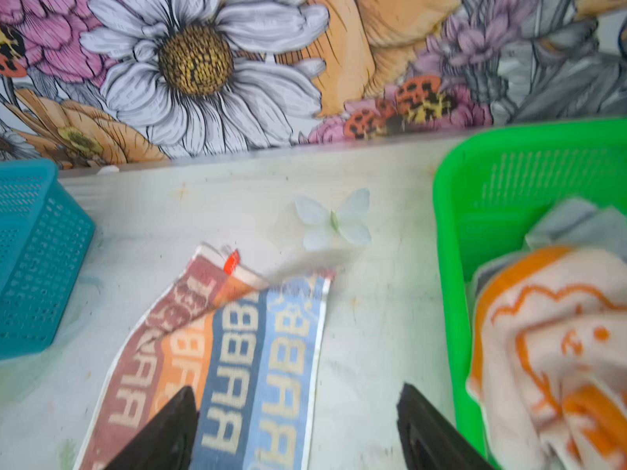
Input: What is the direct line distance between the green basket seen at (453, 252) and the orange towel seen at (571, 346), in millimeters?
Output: 120
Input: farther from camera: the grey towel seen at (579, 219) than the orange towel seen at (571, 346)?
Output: Yes.
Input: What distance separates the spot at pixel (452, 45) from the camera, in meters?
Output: 0.317
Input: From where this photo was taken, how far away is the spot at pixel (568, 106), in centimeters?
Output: 38.4
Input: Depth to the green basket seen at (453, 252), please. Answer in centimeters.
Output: 22.1
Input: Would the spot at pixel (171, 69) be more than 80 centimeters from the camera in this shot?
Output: No.
